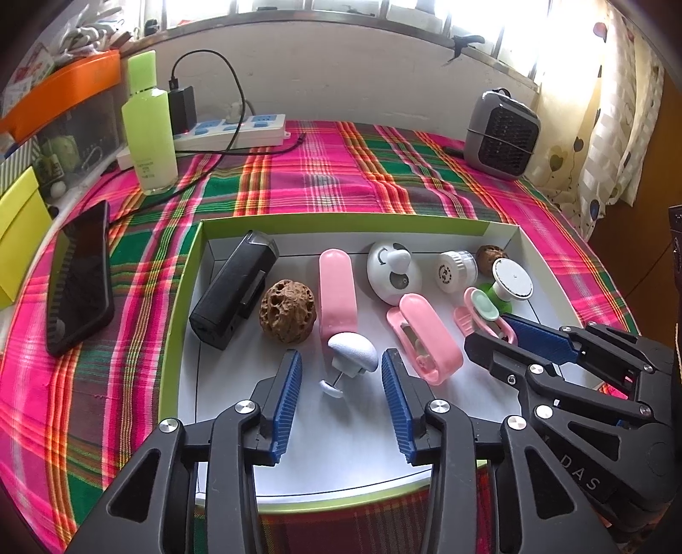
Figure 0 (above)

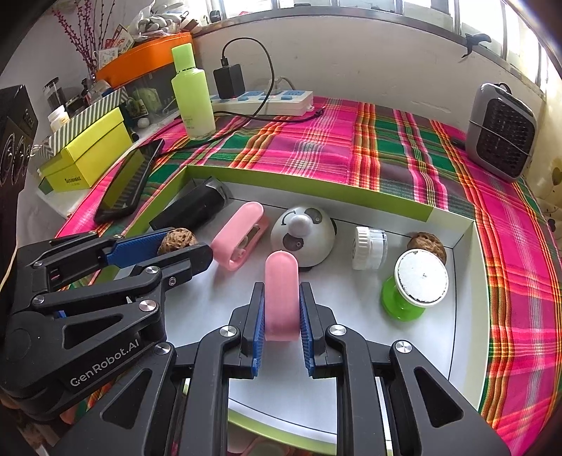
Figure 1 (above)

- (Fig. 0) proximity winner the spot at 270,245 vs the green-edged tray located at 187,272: the green-edged tray located at 187,272
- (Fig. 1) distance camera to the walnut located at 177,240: 12.6 cm
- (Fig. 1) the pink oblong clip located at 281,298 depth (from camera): 10.4 cm
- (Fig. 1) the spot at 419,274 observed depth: 9.5 cm
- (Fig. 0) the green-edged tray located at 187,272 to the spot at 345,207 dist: 14.3 cm
